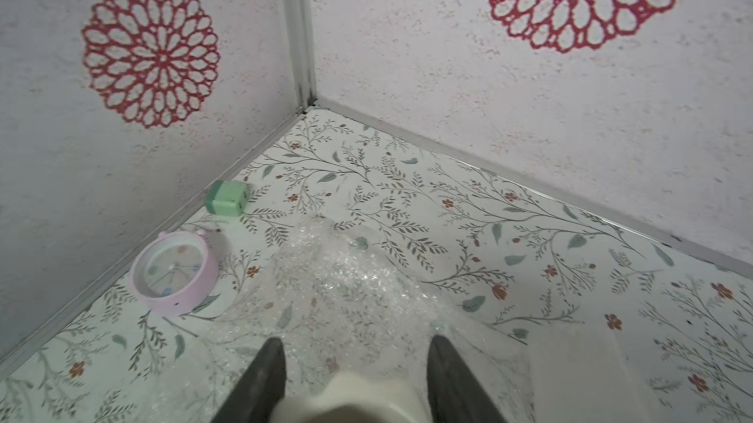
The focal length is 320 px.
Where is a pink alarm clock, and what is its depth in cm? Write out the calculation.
Pixel: (172, 277)
Opposite edges: (149, 243), (204, 298)
Size in the image = sqrt((204 - 149)^2 + (298 - 243)^2) = 78 px
Real size: about 8.8 cm
Distance from the camera = focal length * real size / size in the image = 320 * 8.8 / 78 = 36.1 cm
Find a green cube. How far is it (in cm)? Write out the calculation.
Pixel: (226, 198)
Opposite edges: (206, 196), (246, 199)
Size in the image = sqrt((246 - 206)^2 + (199 - 196)^2) = 40 px
Real size: about 5.1 cm
Distance from the camera = focal length * real size / size in the image = 320 * 5.1 / 40 = 40.8 cm
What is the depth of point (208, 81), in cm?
47.4
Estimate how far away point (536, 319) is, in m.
0.342
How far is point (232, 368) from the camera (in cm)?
31.3
